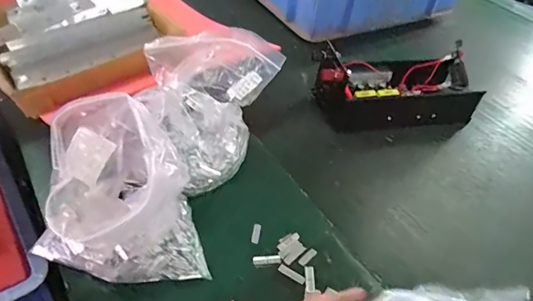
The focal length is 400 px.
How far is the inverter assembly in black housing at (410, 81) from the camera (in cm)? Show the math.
Edges: (312, 92), (486, 91)
Actual size ≈ 27.9 cm
Size in the image = √((486 - 312)² + (92 - 91)²) = 174 px
Distance = focal length · actual size / size in the image = 400 · 27.9 / 174 = 64.1 cm
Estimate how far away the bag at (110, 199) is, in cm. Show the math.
Edges: (120, 92), (120, 283)
Actual size ≈ 18.6 cm
Size in the image = 283 - 92 = 191 px
Distance = focal length · actual size / size in the image = 400 · 18.6 / 191 = 39.0 cm
